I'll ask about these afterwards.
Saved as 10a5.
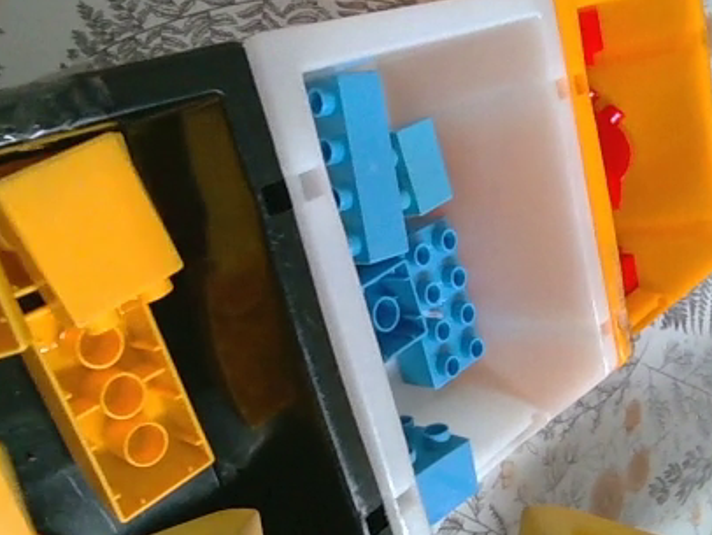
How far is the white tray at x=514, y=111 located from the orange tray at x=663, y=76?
120 millimeters
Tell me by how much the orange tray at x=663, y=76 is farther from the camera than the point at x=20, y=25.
120 millimeters
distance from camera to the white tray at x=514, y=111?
239 millimeters
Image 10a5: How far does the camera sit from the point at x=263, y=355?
179 millimeters
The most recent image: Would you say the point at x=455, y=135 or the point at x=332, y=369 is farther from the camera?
the point at x=455, y=135
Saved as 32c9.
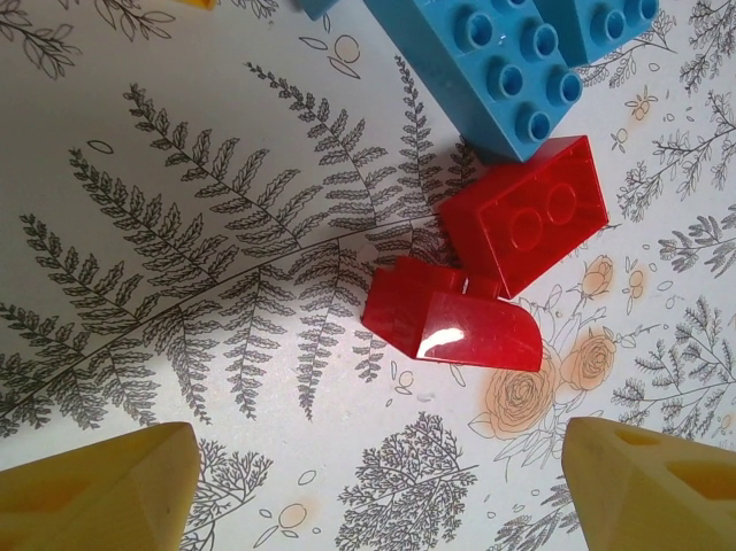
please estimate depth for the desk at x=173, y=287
116 millimeters
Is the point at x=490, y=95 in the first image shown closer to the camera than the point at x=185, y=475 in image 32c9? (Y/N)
N
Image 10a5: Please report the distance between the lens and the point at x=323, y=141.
227 millimeters
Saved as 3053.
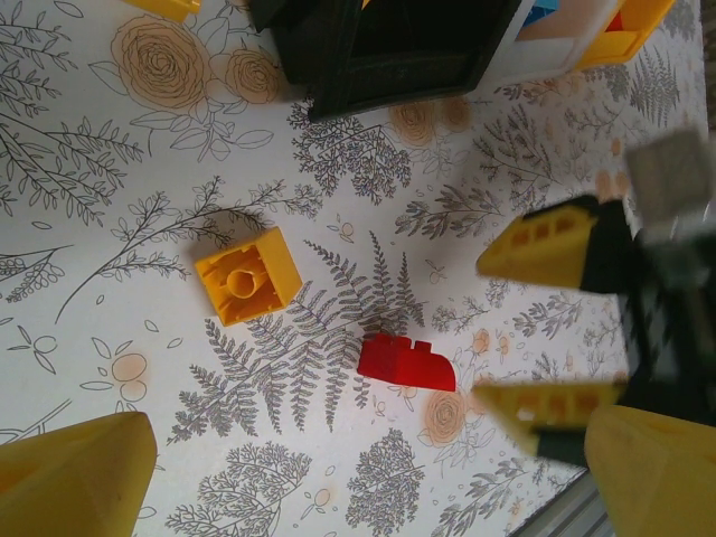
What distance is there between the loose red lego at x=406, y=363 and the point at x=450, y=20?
195 millimeters
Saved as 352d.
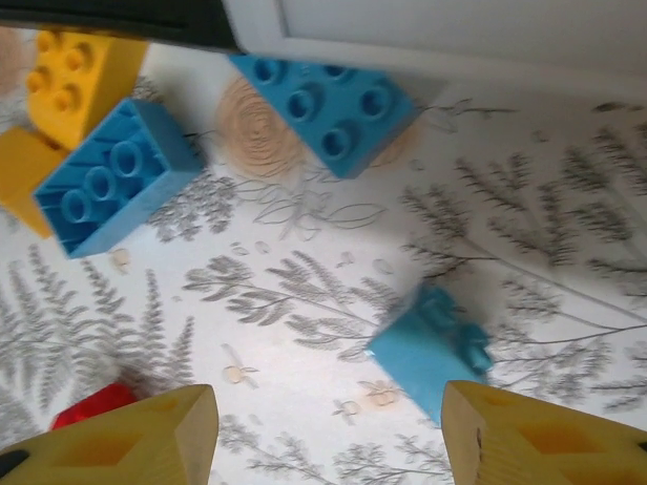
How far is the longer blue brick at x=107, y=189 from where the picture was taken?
157 millimeters
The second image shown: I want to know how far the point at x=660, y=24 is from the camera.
175 millimeters
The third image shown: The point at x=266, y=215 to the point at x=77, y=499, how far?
157 millimeters
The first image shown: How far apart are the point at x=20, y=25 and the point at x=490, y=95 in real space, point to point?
150 millimeters
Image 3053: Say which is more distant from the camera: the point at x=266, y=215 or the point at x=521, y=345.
the point at x=521, y=345
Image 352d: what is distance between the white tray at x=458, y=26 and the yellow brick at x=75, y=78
140 millimeters
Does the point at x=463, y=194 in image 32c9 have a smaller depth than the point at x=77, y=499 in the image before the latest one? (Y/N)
N
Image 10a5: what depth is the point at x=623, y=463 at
419 millimeters
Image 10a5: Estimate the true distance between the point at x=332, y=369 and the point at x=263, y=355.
21 millimeters
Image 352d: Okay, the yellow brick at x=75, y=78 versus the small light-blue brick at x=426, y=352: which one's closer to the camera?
the small light-blue brick
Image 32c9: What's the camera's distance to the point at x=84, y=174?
103 millimeters
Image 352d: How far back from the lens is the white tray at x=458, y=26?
95 millimeters
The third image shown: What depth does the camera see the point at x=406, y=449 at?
266 millimeters
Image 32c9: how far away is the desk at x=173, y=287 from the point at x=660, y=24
204 millimeters
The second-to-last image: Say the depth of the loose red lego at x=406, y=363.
226 millimeters
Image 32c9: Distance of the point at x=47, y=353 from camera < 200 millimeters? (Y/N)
Y
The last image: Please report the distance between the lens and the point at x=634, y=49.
87 millimeters
